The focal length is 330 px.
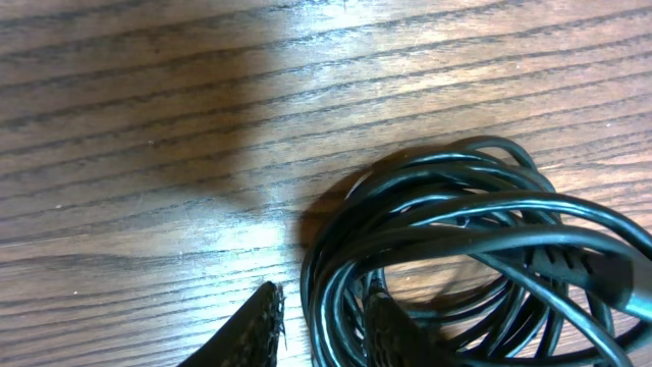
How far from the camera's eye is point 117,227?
0.102 meters

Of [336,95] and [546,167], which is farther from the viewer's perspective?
[546,167]

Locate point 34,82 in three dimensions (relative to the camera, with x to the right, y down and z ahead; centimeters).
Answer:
(-7.4, -2.6, 8.3)

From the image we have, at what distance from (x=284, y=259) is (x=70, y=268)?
6.8 cm

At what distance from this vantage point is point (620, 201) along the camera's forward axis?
15.8cm

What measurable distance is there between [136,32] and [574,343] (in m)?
0.264

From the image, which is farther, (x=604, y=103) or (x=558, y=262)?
(x=604, y=103)

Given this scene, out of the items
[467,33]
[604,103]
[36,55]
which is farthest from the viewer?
[604,103]

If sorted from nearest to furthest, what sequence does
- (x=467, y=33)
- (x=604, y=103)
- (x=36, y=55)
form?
(x=36, y=55) → (x=467, y=33) → (x=604, y=103)

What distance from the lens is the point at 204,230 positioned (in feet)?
0.361

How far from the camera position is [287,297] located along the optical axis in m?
0.130

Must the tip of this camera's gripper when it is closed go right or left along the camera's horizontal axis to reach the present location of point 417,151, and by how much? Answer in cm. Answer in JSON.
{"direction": "right", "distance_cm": 3.3}

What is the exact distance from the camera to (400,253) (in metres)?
0.094

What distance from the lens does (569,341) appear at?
195 mm

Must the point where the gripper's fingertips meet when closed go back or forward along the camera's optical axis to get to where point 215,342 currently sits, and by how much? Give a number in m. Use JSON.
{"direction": "back", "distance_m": 0.033}

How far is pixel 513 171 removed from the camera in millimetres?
114

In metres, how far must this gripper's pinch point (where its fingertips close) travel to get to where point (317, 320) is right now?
0.014

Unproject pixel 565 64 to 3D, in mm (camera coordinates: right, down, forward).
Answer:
(88, -44, 120)

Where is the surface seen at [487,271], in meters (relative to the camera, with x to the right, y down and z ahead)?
(0.073, 0.040, 0.151)

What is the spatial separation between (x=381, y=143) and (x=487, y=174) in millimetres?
36

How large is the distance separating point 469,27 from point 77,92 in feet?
0.379

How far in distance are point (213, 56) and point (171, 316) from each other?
92 millimetres

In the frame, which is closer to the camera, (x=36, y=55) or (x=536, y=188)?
(x=36, y=55)

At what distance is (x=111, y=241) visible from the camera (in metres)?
0.103

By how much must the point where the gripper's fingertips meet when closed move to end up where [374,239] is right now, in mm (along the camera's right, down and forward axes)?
(15, -18, 2)

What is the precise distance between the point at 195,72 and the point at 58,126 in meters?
0.039

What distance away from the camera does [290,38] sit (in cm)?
9.4
